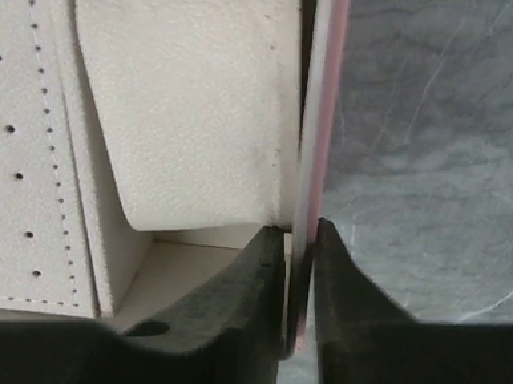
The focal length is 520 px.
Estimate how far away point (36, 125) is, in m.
0.121
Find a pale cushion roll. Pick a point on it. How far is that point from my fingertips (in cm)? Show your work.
Where the fingertips would meet: at (298, 232), depth: about 14.9 cm
Pale cushion roll: at (190, 29), depth: about 11.2 cm
Ahead = object depth - fingertip depth = 11.2 - 14.9 = -3.7 cm
Right of the fingertips: about -2.2 cm
Down from the fingertips: about -4.8 cm
Straight-line distance = sqrt(ahead^2 + right^2 + down^2) = sqrt((-3.7)^2 + (-2.2)^2 + (-4.8)^2) = 6.4 cm
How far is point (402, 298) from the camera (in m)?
0.236
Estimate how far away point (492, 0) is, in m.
0.169
